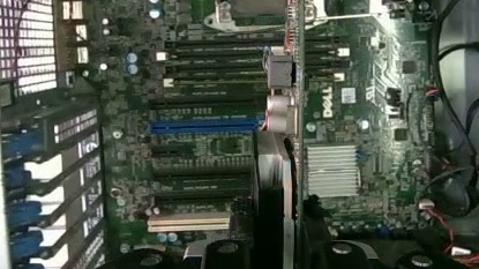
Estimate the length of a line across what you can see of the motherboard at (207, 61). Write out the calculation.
Physical span ≈ 29.4 cm
Edge pixels: (76, 69), (427, 48)
Apparent span = √((427 - 76)² + (69 - 48)²) = 352 px
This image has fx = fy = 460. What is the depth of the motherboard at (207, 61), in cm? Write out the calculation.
Depth = focal length · physical span / apparent span = 460 · 29.4 / 352 = 38.4 cm
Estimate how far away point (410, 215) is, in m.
0.398
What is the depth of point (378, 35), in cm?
38.5
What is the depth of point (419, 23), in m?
0.386
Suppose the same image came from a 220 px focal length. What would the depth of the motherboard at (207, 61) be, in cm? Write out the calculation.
Depth = focal length · physical span / apparent span = 220 · 29.4 / 352 = 18.4 cm
